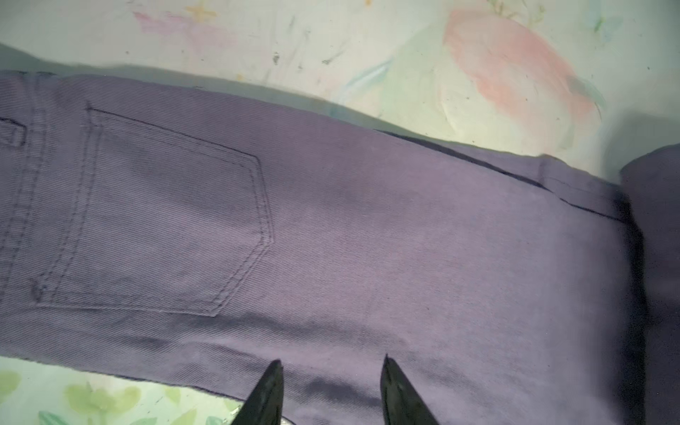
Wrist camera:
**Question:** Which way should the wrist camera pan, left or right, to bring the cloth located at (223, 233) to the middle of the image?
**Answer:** left

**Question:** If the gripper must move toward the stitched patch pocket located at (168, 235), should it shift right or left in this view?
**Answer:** left

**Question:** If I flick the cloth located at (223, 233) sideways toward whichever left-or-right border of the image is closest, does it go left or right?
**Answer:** left

